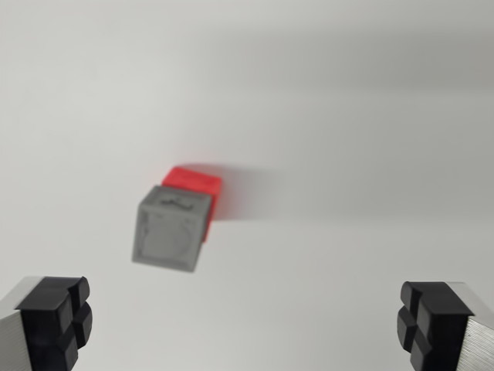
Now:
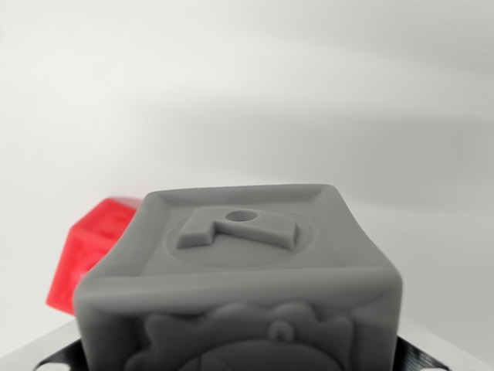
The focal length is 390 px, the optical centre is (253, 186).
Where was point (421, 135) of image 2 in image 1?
[366, 95]
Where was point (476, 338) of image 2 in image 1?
[430, 225]
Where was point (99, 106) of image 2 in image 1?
[163, 109]
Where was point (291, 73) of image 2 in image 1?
[277, 69]
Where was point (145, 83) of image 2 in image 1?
[188, 90]
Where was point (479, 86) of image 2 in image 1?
[397, 57]
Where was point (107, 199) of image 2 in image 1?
[177, 166]
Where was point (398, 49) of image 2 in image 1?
[341, 43]
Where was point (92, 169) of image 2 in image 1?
[163, 150]
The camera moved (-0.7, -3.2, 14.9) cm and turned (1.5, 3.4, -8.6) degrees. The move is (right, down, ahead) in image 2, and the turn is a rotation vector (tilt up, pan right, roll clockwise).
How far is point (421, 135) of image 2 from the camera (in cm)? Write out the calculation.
In image 1: (366, 95)
Lens distortion: small
Corrected for the turn = (366, 95) rotated by (-1.5, -3.4, 8.6) degrees = (352, 123)
Shift in x = 352 - 421 = -69 px
Pixels from centre = 352 - 253 = 99 px
Depth = (focal length * move right - pixels from centre * move ahead) / shift = (390 * (-0.7) - 99 * 14.9) / (-69) = (-273 - 1475.1) / (-69) = -1748.1 / (-69) = 25.3 cm
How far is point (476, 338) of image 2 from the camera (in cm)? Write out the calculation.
In image 1: (430, 225)
Lens distortion: small
Corrected for the turn = (430, 225) rotated by (-1.5, -3.4, 8.6) degrees = (395, 258)
Shift in x = 395 - 476 = -81 px
Pixels from centre = 395 - 253 = 142 px
Depth = (focal length * move right - pixels from centre * move ahead) / shift = (390 * (-0.7) - 142 * 14.9) / (-81) = (-273 - 2115.8) / (-81) = -2388.8 / (-81) = 29.5 cm
